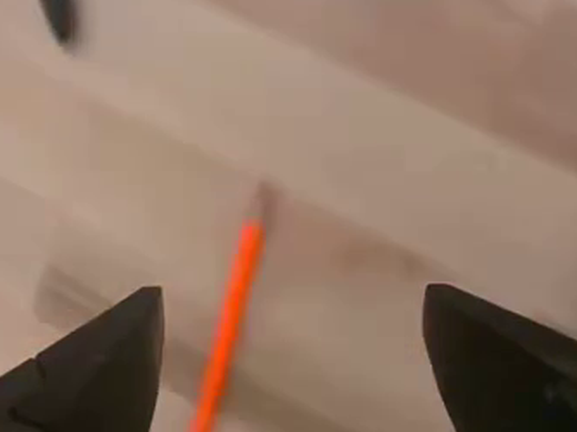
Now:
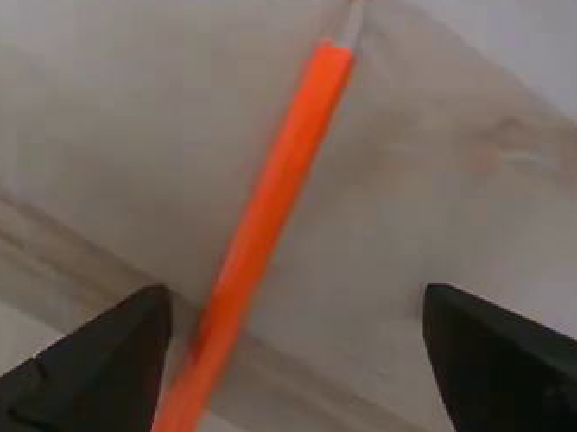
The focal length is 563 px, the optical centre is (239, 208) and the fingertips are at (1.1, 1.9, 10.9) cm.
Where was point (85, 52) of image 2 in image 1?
[138, 233]
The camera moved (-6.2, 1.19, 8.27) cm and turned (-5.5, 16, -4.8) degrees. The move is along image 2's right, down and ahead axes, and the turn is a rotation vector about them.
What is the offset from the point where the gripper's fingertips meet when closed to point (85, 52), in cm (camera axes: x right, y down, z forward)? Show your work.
Match in image 1: (138, 233)
Lens distortion: small
With the camera's turn undone = (138, 233) rotated by (5.5, -16, 4.8) degrees = (-37, 162)
Parallax in x = -37 − 85 = -122 px
Pixels from centre = -37 − 239 = -276 px
Depth = (focal length × move right − pixels from centre × move ahead) / parallax = (563 × (-6.2) − (-276) × 8.27) / (-122) = (-3490.6 − (-2282.52)) / (-122) = -1208.08 / (-122) = 9.9 cm
Right of the camera = (x − centre x) × depth / focal length = (85 − 239) × 9.9 / 563 = -2.7 cm
Down from the camera = (y − centre y) × depth / focal length = (52 − 208) × 9.9 / 563 = -2.7 cm
From the fingertips = (right, down, depth) − fingertips = (-2.7, -2.7, 9.9) − (1.1, 1.9, 10.9) = (-3.8, -4.6, -1.0) cm
Between the fingers? no
